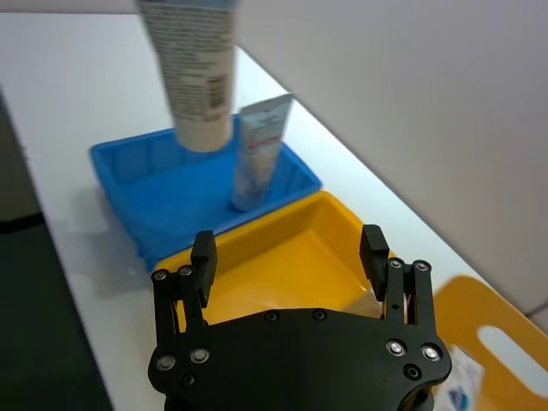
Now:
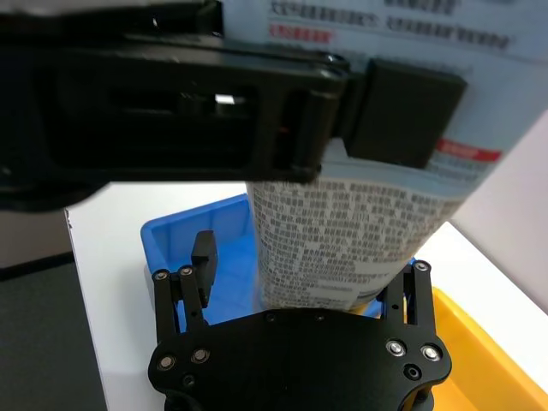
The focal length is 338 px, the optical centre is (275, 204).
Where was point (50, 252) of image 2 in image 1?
[5, 216]
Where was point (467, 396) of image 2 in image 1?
[346, 270]
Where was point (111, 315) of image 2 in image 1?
[70, 224]
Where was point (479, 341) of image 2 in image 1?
[349, 226]
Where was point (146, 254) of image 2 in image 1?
[96, 169]
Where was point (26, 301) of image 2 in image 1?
out of view
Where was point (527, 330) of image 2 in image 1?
[404, 235]
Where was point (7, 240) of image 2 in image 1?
out of view
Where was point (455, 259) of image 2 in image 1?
[358, 187]
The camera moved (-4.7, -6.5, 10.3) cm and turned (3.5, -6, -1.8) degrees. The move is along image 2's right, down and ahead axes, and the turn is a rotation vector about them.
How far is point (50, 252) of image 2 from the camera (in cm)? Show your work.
In image 1: (5, 216)
Lens distortion: small
Without the rotation = (5, 216) rotated by (-3.5, 6, 1.8) degrees = (57, 228)
Shift in y = 228 − 252 = -24 px
Pixels from centre = 228 − 204 = 24 px
Depth = (focal length × move down − pixels from centre × move ahead) ÷ shift = (338 × (-6.5) − 24 × 10.3) ÷ (-24) = (-2197 − 247.2) ÷ (-24) = -2444.2 ÷ (-24) = 101.8 cm
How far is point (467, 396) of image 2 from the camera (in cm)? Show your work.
In image 1: (346, 270)
Lens distortion: small
Without the rotation = (346, 270) rotated by (-3.5, 6, 1.8) degrees = (383, 297)
Shift in y = 297 − 396 = -99 px
Pixels from centre = 297 − 204 = 93 px
Depth = (focal length × move down − pixels from centre × move ahead) ÷ shift = (338 × (-6.5) − 93 × 10.3) ÷ (-99) = (-2197 − 957.9) ÷ (-99) = -3154.9 ÷ (-99) = 31.9 cm
